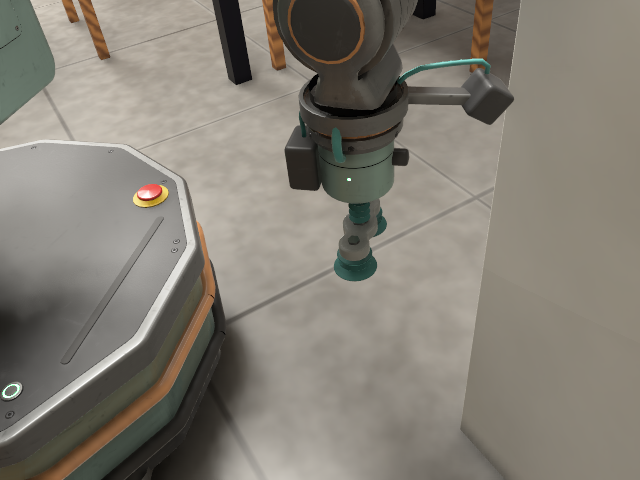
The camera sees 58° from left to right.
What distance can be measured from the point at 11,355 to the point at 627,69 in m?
0.599

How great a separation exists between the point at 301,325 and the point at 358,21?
0.672 m

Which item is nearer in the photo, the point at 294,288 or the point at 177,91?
the point at 294,288

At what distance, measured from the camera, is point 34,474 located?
58.2 centimetres

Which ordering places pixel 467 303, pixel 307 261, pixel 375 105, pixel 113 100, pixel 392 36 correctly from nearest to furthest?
1. pixel 392 36
2. pixel 375 105
3. pixel 467 303
4. pixel 307 261
5. pixel 113 100

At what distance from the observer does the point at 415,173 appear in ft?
3.903

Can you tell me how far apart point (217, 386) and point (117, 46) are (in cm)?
135.4

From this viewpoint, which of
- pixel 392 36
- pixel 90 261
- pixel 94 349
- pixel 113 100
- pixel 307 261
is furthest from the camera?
pixel 113 100

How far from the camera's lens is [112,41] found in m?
1.847

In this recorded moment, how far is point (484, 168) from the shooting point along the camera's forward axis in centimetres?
118.2

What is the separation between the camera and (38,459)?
574 mm

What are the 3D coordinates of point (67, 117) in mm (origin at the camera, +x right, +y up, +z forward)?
(-651, 316, 1498)

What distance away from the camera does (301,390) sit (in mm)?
831

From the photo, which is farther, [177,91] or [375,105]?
[177,91]

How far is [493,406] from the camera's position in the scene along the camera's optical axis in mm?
660

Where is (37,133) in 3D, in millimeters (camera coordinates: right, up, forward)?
(-705, 266, 1450)

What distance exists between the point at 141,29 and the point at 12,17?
4.733 ft

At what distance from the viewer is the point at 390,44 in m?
0.310

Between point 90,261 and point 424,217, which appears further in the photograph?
point 424,217

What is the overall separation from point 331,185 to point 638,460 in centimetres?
34.9

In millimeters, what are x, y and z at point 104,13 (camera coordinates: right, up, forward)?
(-757, 796, 2041)

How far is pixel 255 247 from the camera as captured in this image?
106.5 cm

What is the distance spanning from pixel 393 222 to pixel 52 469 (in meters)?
0.695
